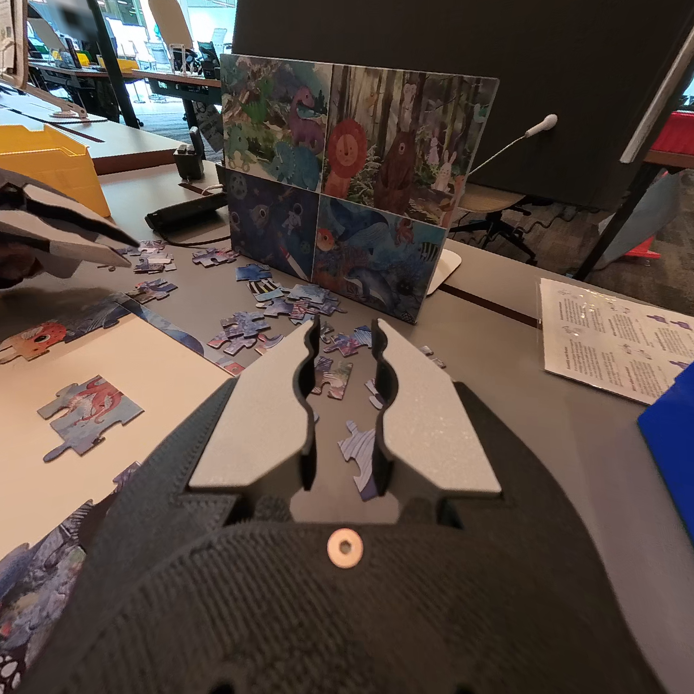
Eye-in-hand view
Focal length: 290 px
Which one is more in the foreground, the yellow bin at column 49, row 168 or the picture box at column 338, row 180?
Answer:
Looks like the picture box.
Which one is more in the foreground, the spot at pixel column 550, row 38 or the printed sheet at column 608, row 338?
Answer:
Looks like the spot at pixel column 550, row 38.
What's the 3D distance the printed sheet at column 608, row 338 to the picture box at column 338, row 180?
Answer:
It comes to 37.0 centimetres.
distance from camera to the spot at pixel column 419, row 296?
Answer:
That's 32.7 centimetres.
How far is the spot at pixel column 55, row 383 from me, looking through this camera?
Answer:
Roughly 25.3 centimetres from the viewpoint.
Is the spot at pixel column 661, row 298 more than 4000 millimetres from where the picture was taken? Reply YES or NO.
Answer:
NO
